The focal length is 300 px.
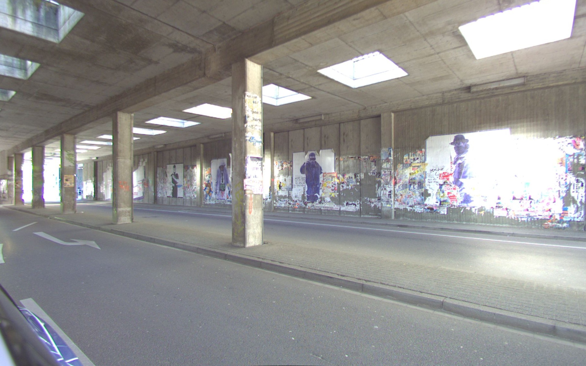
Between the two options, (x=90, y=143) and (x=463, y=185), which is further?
(x=90, y=143)

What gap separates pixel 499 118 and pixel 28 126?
22309 mm

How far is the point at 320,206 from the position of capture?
1549 cm

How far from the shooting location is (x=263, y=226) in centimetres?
700

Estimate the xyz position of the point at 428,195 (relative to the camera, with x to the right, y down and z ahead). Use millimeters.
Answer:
(5587, 541, 12120)

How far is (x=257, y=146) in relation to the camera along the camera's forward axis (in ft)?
22.5

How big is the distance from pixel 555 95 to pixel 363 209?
25.3 ft

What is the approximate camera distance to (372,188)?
13669 millimetres

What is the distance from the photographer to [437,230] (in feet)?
35.1

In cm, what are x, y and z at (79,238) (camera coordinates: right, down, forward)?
(-629, 164, 916)

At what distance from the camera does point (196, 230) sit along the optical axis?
960 centimetres

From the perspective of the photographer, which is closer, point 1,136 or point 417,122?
point 417,122

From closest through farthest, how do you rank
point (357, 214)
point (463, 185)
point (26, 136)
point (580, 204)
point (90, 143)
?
point (580, 204) < point (463, 185) < point (357, 214) < point (26, 136) < point (90, 143)

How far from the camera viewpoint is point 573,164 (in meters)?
9.41

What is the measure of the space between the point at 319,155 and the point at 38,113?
13.2 meters

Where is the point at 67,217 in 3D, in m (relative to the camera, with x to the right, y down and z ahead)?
(-10.40, 1.65, 14.32)

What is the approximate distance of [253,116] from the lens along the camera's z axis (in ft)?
22.1

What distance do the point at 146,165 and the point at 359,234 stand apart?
80.1 feet

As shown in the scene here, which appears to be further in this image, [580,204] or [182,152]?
[182,152]

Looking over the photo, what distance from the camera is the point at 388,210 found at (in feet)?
42.5

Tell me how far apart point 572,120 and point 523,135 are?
48.9 inches

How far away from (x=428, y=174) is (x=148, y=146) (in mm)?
22337

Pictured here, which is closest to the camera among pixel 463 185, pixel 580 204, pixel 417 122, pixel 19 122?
pixel 580 204
